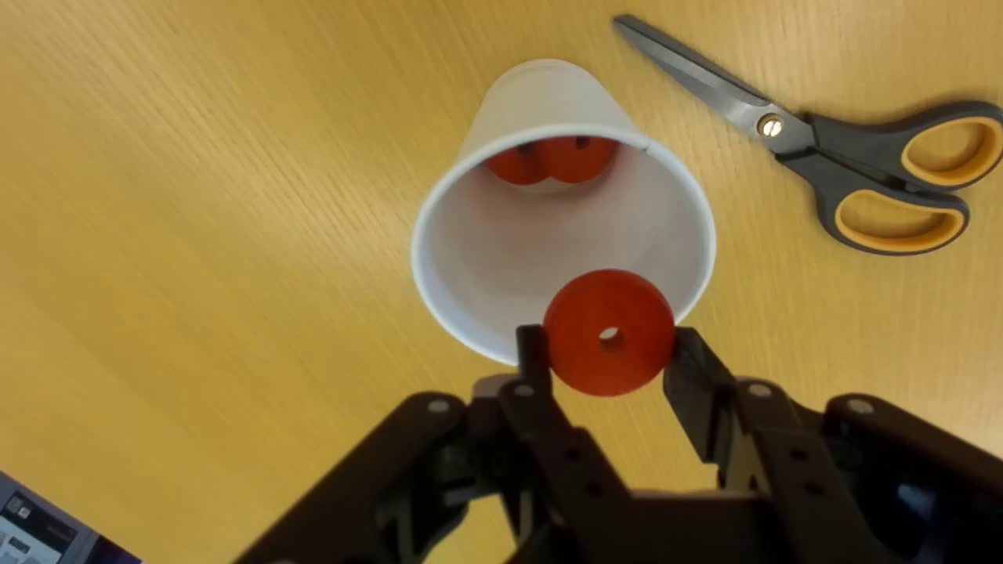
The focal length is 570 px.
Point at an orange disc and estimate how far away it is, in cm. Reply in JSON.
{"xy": [607, 318], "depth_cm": 16.5}
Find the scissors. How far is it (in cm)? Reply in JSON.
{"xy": [851, 159], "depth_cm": 25.9}
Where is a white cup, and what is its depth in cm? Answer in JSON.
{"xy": [510, 240], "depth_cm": 23.7}
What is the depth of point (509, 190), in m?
0.26
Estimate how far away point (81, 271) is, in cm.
30.2
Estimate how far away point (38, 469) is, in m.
0.40
